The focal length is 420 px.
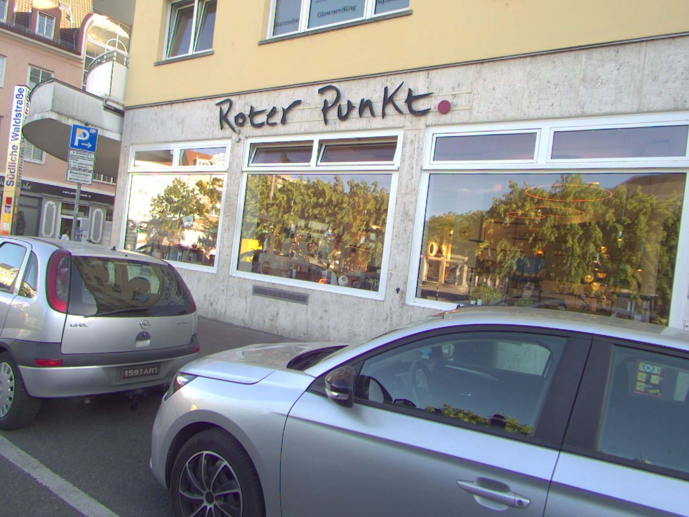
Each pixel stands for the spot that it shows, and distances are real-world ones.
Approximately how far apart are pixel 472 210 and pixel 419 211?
5.47 metres

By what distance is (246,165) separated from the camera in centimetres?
822

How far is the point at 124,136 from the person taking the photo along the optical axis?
10.1 m

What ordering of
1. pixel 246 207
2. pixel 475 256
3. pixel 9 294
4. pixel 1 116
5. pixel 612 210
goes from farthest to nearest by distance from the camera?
pixel 1 116 > pixel 612 210 > pixel 475 256 > pixel 246 207 > pixel 9 294

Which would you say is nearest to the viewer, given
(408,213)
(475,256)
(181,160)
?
(408,213)

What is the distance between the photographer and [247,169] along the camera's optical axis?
8.09 meters

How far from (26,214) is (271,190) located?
52.1 feet

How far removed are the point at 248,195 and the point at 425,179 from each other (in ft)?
11.9

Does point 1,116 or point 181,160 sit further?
point 1,116

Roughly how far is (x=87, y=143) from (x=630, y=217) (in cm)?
1289

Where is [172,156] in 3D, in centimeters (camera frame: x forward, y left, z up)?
(1108, 451, 258)

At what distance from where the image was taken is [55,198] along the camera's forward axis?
23.7 metres

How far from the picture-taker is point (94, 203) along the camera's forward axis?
24.9m

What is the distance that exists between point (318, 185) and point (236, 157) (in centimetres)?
683

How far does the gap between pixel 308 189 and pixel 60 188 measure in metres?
16.9

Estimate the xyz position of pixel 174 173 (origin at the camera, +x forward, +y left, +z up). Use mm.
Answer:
(9186, 3719, 1779)

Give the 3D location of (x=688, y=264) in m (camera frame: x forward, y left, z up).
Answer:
(4.94, -3.88, -0.07)

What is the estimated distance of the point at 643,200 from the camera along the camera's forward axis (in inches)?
402

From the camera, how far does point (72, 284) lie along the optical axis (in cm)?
321

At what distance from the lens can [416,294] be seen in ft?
20.8

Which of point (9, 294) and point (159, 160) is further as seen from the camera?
point (159, 160)

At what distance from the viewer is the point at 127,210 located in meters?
9.90

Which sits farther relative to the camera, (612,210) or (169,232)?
(612,210)
